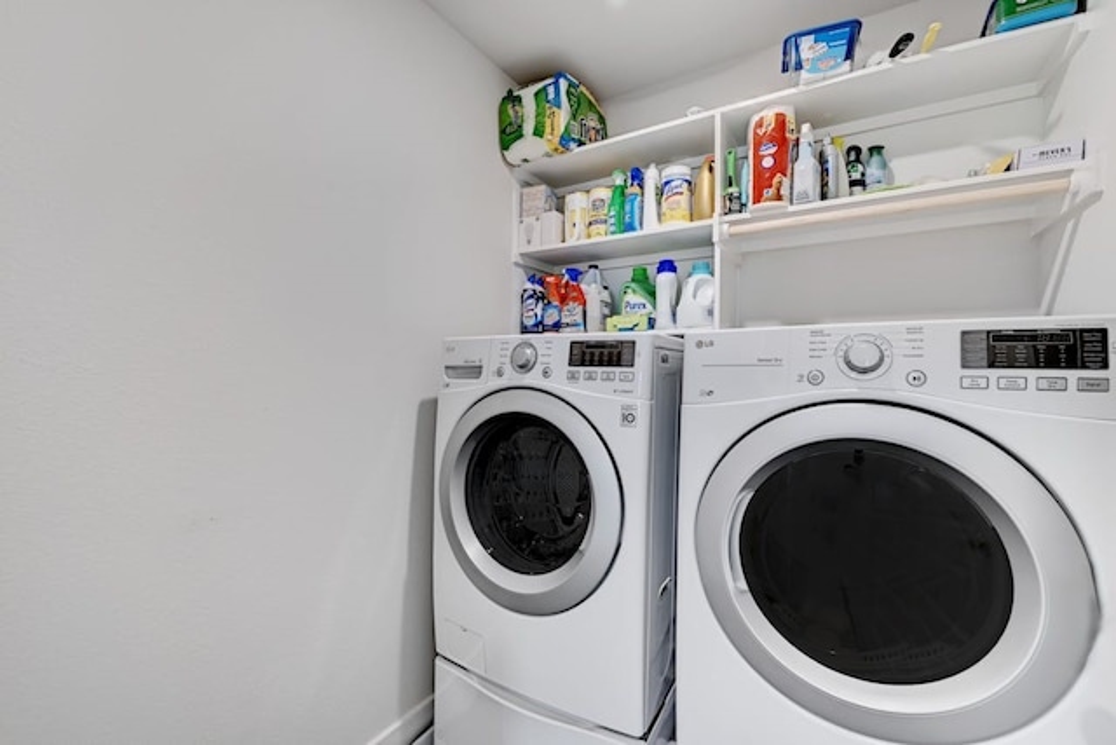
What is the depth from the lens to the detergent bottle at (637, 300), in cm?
172.9
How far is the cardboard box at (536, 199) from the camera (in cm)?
185.9
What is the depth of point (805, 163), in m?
1.344
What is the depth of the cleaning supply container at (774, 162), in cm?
137.0
